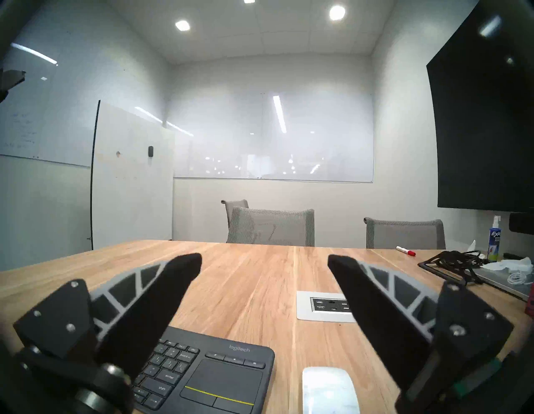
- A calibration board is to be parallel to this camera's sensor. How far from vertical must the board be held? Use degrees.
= 2
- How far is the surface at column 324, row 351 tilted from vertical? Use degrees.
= 90
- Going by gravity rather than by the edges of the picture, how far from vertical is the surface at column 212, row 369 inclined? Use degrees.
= 86
